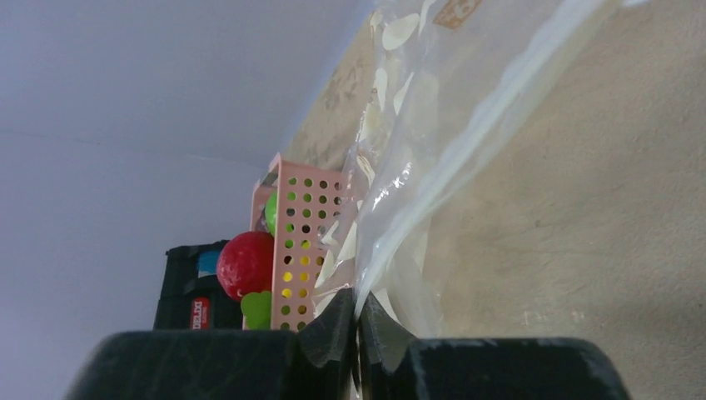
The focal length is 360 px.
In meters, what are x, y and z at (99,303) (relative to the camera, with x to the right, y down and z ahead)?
(-0.559, 0.213, 0.768)

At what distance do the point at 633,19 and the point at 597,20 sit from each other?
0.052 ft

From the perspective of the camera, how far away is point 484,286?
0.20 m

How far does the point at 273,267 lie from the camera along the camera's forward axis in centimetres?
32.3

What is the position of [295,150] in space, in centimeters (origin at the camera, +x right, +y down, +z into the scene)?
(-12.1, -10.2, 68.0)

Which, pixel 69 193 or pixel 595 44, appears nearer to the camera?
pixel 595 44

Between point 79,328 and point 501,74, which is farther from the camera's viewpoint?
point 79,328

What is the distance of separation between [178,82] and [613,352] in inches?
25.14

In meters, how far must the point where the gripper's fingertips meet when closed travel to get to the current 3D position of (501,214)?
0.10

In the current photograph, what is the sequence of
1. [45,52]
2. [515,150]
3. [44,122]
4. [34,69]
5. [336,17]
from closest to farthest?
[515,150], [336,17], [45,52], [34,69], [44,122]

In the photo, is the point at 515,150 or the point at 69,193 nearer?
the point at 515,150

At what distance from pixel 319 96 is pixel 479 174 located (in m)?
0.39

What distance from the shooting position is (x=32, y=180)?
763mm

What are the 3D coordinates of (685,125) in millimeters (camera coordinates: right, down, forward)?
(109, -26, 119)

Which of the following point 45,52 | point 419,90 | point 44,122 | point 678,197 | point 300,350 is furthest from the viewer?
point 44,122

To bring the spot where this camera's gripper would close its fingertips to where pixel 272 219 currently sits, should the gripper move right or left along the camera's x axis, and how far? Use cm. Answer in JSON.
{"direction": "left", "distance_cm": 8.5}

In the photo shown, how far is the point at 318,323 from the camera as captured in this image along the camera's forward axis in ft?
0.32

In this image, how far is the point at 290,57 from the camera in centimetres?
51.2

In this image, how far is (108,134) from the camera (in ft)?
2.56

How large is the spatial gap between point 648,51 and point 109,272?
0.95 meters

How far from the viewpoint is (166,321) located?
57.9 cm

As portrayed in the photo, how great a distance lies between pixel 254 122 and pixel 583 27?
2.115ft

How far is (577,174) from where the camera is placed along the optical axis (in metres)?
0.15

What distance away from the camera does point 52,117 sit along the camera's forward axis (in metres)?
0.70

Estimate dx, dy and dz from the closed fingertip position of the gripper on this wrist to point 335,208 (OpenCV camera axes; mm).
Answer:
(-22, -32, 210)

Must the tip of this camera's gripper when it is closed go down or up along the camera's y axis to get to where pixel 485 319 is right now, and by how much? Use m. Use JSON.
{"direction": "down", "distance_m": 0.026}

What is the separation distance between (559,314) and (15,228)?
38.79 inches
